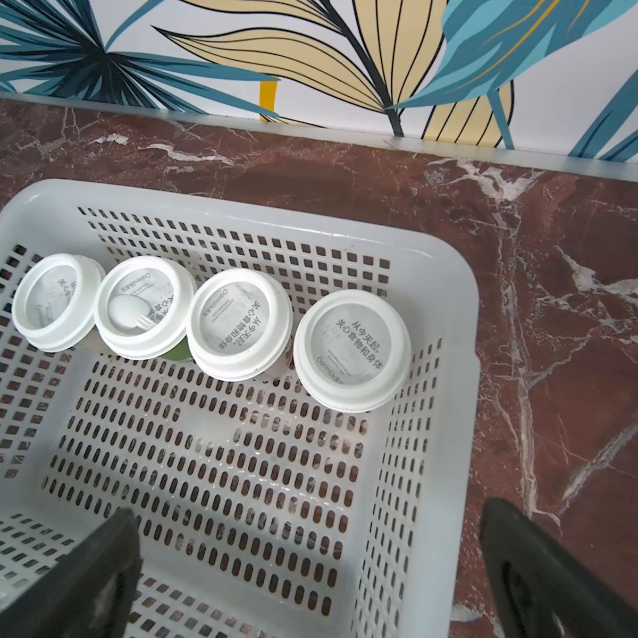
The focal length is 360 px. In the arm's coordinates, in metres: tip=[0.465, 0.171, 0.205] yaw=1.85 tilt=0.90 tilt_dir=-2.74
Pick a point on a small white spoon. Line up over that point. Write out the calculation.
Small white spoon: at (124, 311)
Going straight down, the gripper lands at: (349, 500)
Error right in the image ≈ -0.149 m
Error up in the image ≈ 0.111 m
Image right, in the arm's axes = (cos(yaw), sin(yaw)) = (cos(1.85), sin(1.85)) = (-0.276, 0.961)
Image up, in the arm's axes = (-sin(yaw), cos(yaw)) = (-0.961, -0.276)
Move = error right * image right + error up * image up = -0.149 * (-0.276, 0.961) + 0.111 * (-0.961, -0.276) = (-0.066, -0.174) m
Goal = tip + move = (0.465, 0.171) + (-0.066, -0.174) = (0.399, -0.003) m
Distance to move = sqrt((-0.066)^2 + (-0.174)^2) = 0.186 m
Lined up to begin with (within 0.02 m)? 0.186 >= 0.02, so no
